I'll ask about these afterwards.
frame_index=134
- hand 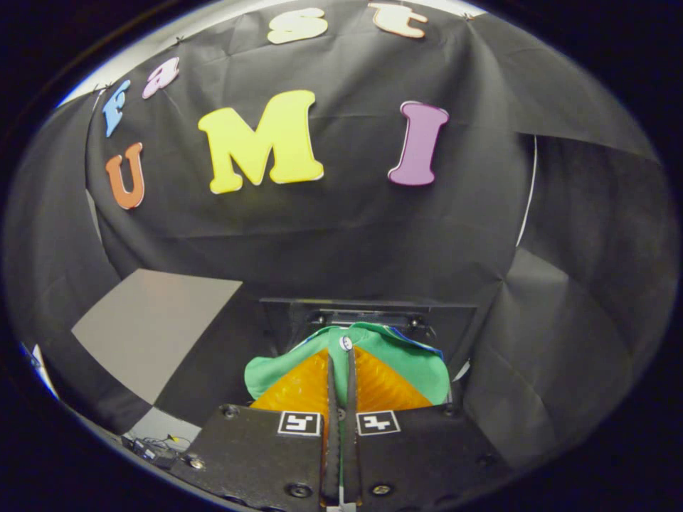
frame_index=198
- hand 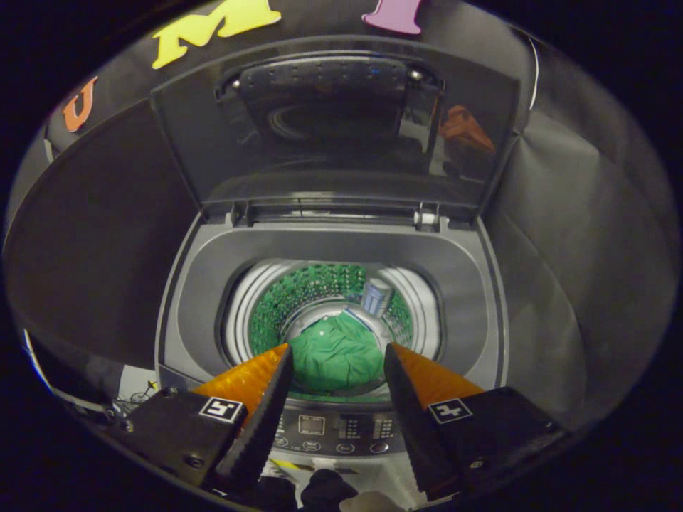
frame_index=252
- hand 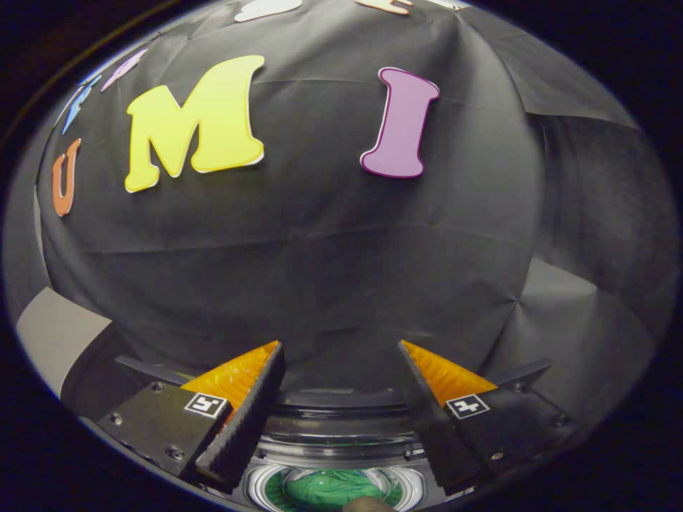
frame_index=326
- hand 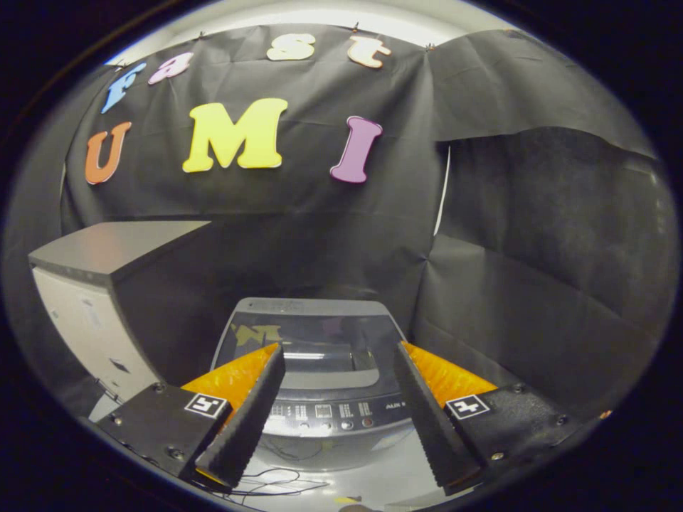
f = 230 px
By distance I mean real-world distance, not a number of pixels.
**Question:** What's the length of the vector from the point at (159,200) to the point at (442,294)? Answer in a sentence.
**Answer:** From the point at (159,200) to the point at (442,294) it is 84.8 centimetres.

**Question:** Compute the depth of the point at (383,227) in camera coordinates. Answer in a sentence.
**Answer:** The point at (383,227) has a depth from the camera of 64.3 centimetres.

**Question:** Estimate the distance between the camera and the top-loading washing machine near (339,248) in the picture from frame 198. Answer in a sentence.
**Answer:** The photo places the top-loading washing machine near (339,248) in the picture from frame 198 at a depth of 25.0 centimetres.

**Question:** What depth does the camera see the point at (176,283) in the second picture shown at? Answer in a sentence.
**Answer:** In camera coordinates, the point at (176,283) in the second picture shown has a depth of 19.6 centimetres.

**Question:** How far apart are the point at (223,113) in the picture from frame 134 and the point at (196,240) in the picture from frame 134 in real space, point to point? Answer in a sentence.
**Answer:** The distance separating the point at (223,113) in the picture from frame 134 and the point at (196,240) in the picture from frame 134 is roughly 54.5 centimetres.

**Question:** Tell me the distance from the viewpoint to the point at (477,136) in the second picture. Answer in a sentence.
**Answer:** The point at (477,136) in the second picture sits 16.3 centimetres from the camera.

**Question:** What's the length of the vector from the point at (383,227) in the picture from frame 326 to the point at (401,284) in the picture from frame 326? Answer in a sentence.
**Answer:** As the crow flies, the point at (383,227) in the picture from frame 326 to the point at (401,284) in the picture from frame 326 is 20.0 centimetres.

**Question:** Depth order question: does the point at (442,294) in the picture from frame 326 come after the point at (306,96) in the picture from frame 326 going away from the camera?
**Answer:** yes

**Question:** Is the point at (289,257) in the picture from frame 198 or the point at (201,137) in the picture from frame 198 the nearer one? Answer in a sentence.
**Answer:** Of the point at (289,257) in the picture from frame 198 and the point at (201,137) in the picture from frame 198, the shallower in depth is the point at (201,137) in the picture from frame 198.

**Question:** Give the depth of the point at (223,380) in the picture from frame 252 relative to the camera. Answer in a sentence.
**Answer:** The depth of the point at (223,380) in the picture from frame 252 is 8.4 centimetres.

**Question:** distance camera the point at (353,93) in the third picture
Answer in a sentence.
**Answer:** The range from the camera to the point at (353,93) in the third picture is 34.4 centimetres.

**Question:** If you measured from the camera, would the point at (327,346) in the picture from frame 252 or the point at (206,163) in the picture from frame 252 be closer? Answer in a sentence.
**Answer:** Of the point at (206,163) in the picture from frame 252 and the point at (327,346) in the picture from frame 252, the one nearer the lens is the point at (206,163) in the picture from frame 252.

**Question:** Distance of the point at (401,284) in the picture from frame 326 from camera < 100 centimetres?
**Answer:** yes

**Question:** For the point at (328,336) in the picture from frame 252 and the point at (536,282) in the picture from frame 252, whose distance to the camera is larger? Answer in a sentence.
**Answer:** Comparing the point at (328,336) in the picture from frame 252 with the point at (536,282) in the picture from frame 252, the object at greater depth is the point at (328,336) in the picture from frame 252.

